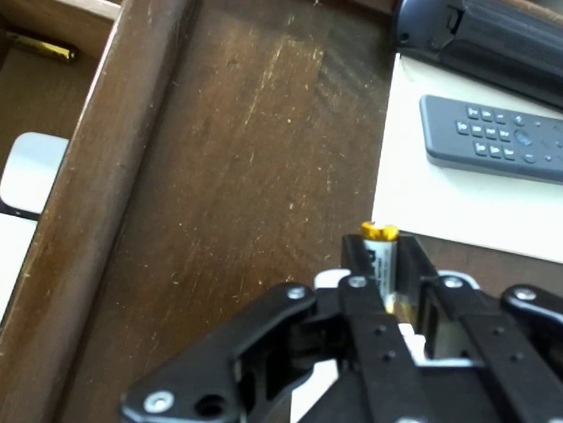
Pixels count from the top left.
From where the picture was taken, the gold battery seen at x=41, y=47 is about 14.1 inches away.
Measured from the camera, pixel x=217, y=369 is 3.6 inches away.
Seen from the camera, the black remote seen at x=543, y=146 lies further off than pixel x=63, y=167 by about 1.6 inches.
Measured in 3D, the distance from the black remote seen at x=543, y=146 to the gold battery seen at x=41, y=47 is 15.1 inches.
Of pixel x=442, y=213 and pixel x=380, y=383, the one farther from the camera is pixel x=442, y=213.
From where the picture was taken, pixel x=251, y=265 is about 10.1 inches away.
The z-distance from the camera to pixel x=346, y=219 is 10.7 inches.
